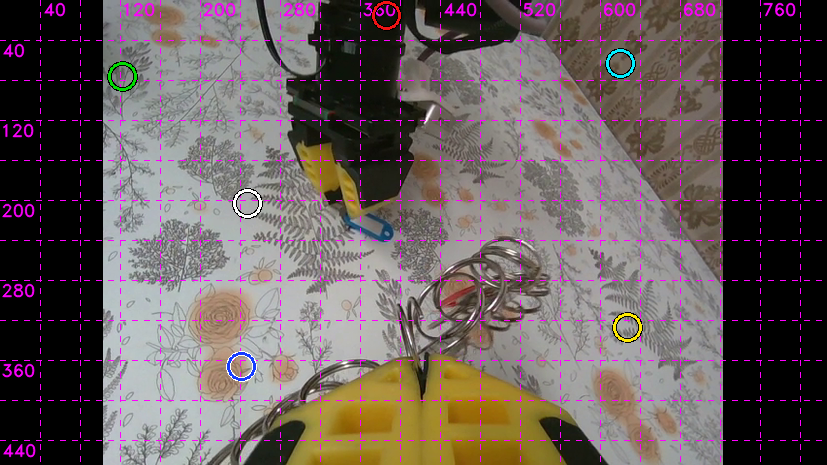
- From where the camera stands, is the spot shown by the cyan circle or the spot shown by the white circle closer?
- That's the spot shown by the white circle.
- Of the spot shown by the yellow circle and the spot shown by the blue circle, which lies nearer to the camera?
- It's the spot shown by the blue circle.
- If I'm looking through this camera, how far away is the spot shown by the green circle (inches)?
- Estimated at 13.7 inches.
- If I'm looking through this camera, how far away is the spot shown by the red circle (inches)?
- The camera is 8.8 inches from the spot shown by the red circle.
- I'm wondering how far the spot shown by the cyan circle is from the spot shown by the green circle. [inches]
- It comes to 28.2 inches.
